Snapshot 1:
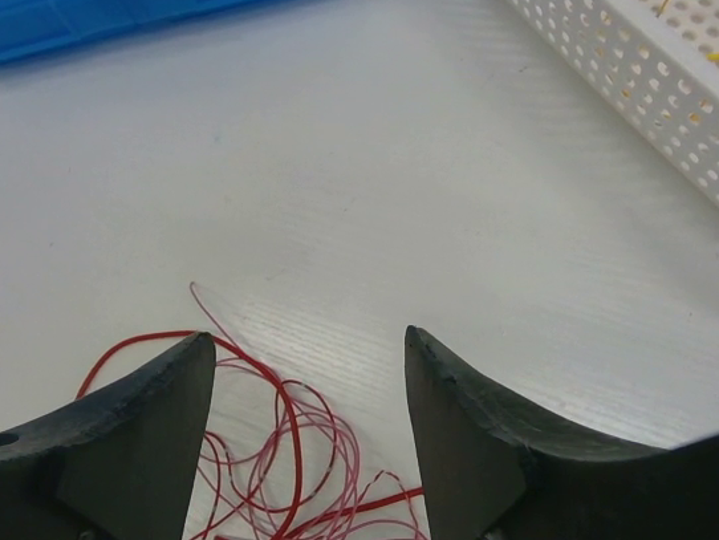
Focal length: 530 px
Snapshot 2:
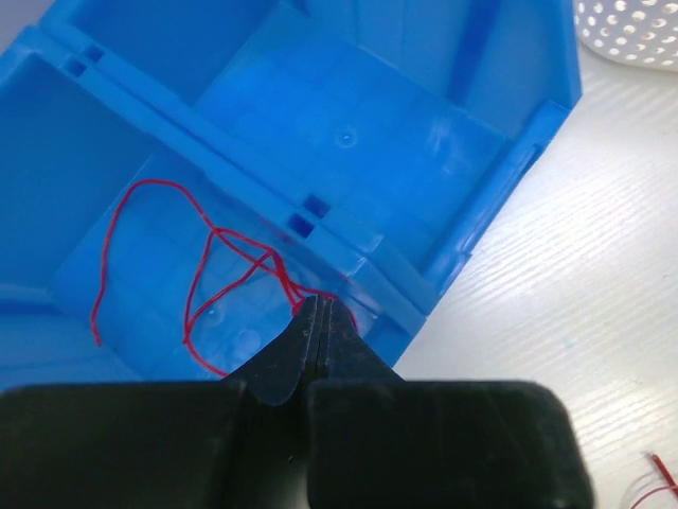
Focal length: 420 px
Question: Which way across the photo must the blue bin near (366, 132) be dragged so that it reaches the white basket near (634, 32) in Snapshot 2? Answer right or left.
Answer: right

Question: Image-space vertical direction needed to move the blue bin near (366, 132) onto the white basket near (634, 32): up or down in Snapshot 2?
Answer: up

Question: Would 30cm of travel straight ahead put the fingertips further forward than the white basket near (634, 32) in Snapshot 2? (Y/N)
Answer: Y

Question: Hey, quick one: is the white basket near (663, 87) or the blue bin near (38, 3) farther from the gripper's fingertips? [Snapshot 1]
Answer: the blue bin

